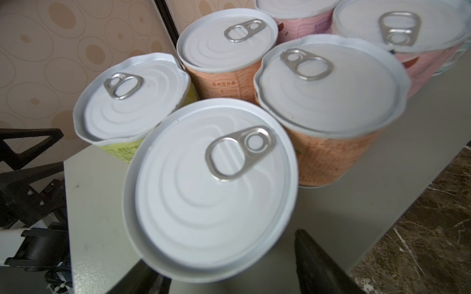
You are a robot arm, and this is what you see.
How far ahead of the fingertips is the salmon can at pixel (332, 85), measured along the gripper's pointing direction in cm? Answer: approximately 2.9 cm
How far ahead of the fingertips is the pink-labelled can at pixel (303, 17), measured along the gripper's pointing direction in cm? Answer: approximately 8.8 cm
Left or right: which way must the jaws travel to line up with the pink-labelled can at pixel (303, 17)? Answer: right
How far must the arm move sideways so the gripper is aligned with the salmon can at pixel (332, 85) in cm? Answer: 5.2 cm to the right
In the wrist camera, up or down from the end effector centerline, how far is the pink-labelled can at pixel (303, 17) in cm? Answer: 11.2 cm up
